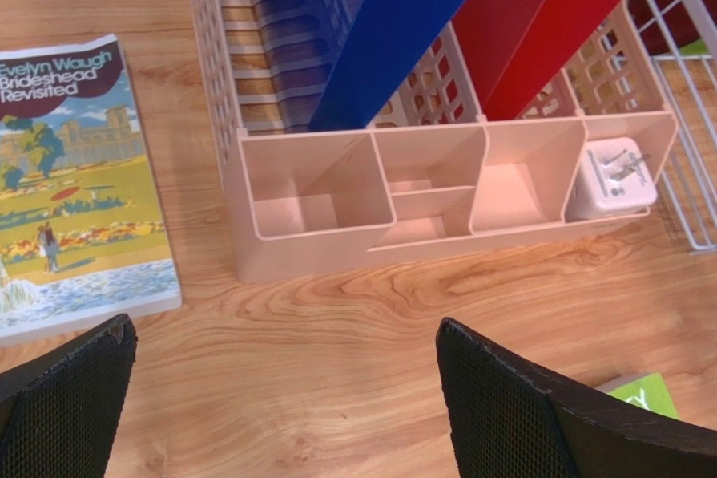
So how far away from us is the rack at (456, 161) in this picture? about 14.4 inches
How far is it from the fingertips to the green book at (641, 390)? about 13.4 inches
Do I correct left or right to get aligned with the rack at (456, 161)? right
